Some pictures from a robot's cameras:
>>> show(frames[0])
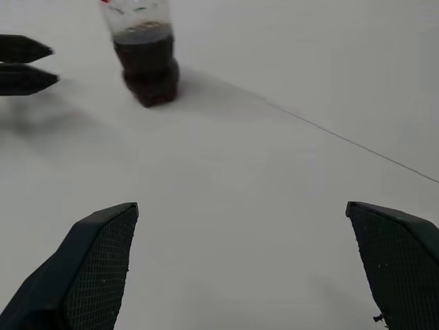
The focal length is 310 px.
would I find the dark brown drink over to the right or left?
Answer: Left
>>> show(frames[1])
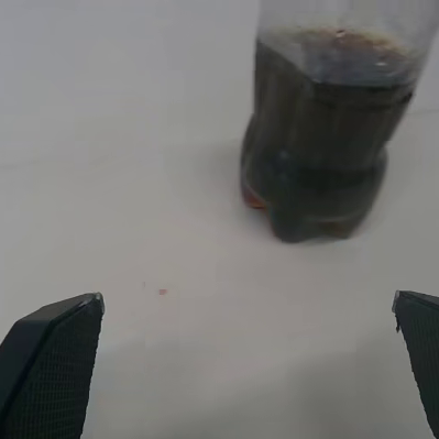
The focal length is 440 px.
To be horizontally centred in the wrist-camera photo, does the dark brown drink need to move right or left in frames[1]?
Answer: Left
